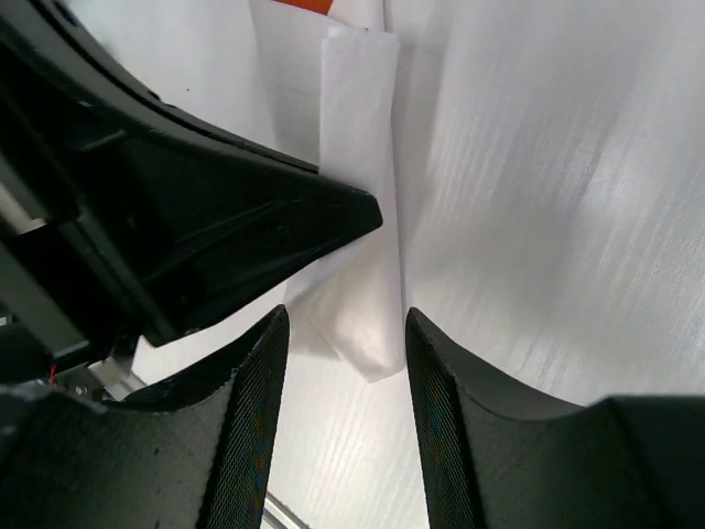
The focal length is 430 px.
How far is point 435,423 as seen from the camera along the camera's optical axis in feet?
0.315

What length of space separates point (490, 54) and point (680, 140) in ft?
0.226

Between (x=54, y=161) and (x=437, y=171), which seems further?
(x=437, y=171)

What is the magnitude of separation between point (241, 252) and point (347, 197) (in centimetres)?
4.0

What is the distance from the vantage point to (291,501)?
0.904 ft

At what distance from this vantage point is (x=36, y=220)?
99mm

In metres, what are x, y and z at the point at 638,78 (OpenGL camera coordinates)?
(0.090, 0.058, -0.135)

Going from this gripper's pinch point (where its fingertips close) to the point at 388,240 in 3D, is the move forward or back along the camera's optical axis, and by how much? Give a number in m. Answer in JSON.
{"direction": "forward", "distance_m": 0.046}

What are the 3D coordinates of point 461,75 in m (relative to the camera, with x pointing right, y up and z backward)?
(0.041, 0.073, -0.165)

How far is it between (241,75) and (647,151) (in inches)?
7.56

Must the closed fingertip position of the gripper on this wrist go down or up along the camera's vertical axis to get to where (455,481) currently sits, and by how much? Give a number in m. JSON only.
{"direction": "down", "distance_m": 0.022}

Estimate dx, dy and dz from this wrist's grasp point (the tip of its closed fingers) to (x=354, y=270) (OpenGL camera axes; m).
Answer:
(0.003, 0.015, -0.059)

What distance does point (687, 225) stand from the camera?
13.4 centimetres

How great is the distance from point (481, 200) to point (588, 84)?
0.052m

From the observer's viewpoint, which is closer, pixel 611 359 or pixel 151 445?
pixel 151 445

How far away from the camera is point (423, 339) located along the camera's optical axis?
114 mm

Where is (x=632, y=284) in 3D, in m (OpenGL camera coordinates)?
(0.095, -0.007, -0.146)

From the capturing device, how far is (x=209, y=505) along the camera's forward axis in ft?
0.239

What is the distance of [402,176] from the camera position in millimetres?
188

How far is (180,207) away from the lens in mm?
127

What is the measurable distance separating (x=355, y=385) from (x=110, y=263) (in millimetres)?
144

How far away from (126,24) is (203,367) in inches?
11.27

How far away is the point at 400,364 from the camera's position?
0.206 meters

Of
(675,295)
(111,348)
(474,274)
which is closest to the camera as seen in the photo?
(111,348)

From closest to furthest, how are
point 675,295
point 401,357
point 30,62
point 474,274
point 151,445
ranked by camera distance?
point 151,445
point 30,62
point 675,295
point 474,274
point 401,357

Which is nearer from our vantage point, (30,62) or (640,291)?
(30,62)

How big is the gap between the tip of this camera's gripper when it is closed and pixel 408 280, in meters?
0.055
